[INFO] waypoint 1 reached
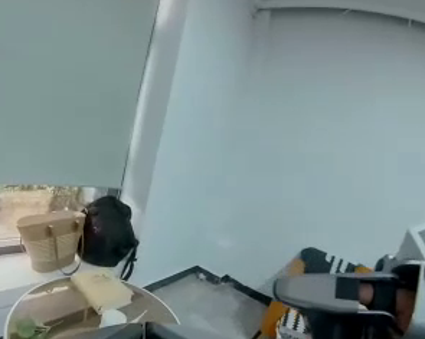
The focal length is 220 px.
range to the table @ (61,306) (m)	0.56
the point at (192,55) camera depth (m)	1.41
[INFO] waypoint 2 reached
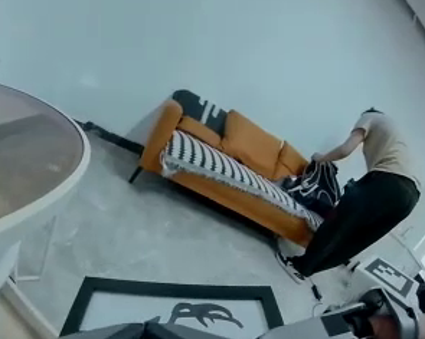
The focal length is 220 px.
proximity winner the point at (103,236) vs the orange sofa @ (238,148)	point at (103,236)
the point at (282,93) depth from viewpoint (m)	2.01
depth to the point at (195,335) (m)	0.08
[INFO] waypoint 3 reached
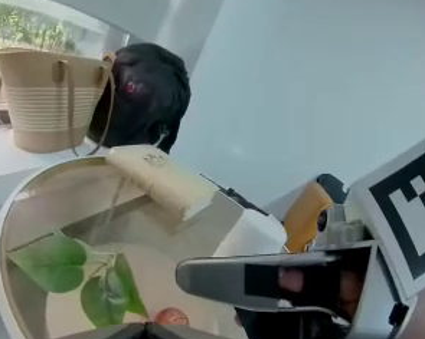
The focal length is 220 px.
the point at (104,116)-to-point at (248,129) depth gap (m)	1.30
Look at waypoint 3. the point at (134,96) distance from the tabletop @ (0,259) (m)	0.60
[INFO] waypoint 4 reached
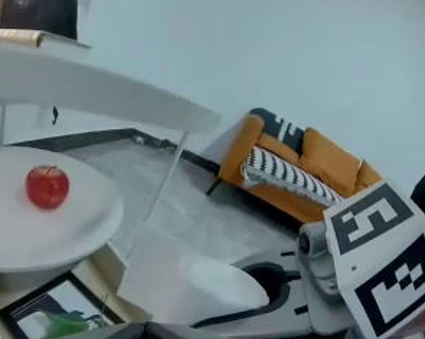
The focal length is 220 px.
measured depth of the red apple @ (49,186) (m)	0.30
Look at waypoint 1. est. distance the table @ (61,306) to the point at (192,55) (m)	1.57
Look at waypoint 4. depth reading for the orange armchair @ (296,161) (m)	1.72
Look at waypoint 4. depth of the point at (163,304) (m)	0.15
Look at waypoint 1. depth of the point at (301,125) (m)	2.02
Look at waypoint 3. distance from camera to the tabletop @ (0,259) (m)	0.14
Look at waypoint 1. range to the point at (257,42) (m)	2.26
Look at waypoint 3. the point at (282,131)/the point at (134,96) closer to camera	point at (134,96)
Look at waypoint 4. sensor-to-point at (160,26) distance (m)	1.73
